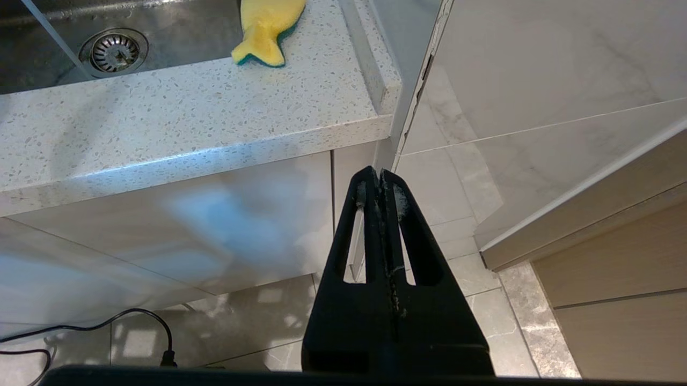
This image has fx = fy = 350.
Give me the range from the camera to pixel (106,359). Roughly 98 centimeters
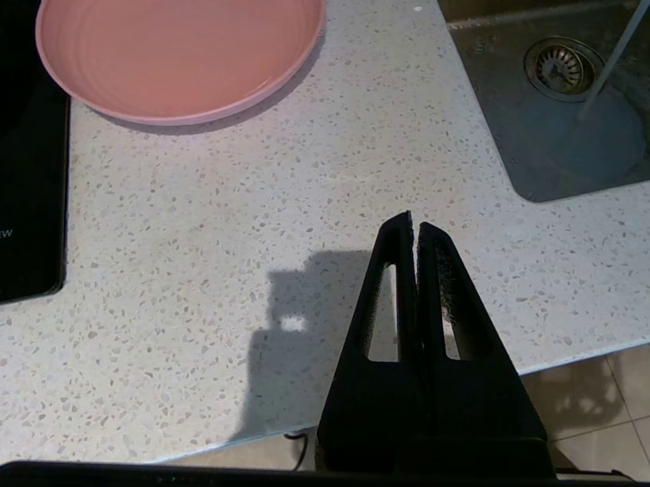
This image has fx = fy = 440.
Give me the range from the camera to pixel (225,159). Roughly 32 centimeters
